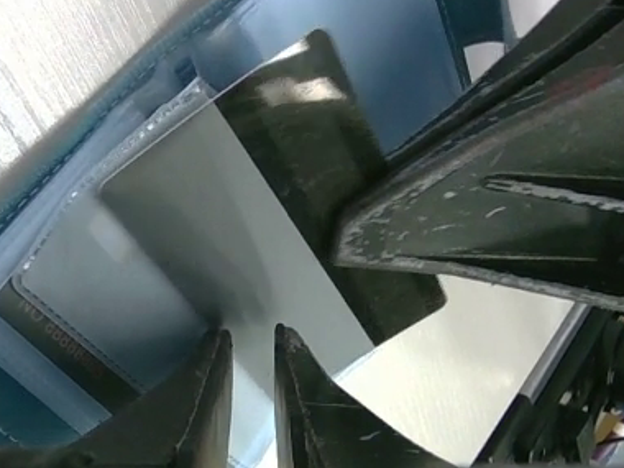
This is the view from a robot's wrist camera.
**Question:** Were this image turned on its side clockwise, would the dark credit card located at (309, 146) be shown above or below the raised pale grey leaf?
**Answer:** below

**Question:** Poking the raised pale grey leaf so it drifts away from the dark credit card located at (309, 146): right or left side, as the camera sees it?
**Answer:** right

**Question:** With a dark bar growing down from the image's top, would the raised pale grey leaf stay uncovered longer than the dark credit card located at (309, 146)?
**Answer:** yes

